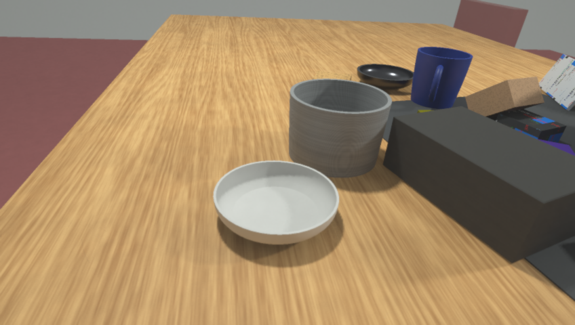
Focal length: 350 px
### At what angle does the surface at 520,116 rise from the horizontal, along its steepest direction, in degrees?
Roughly 0 deg.

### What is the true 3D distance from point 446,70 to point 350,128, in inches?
Roughly 11.6in.

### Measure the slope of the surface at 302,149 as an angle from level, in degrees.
Roughly 87 deg.

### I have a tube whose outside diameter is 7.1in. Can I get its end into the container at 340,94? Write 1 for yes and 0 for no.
0

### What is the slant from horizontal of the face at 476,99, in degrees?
Roughly 90 deg.

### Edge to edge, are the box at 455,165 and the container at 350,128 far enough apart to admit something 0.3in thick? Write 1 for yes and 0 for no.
0

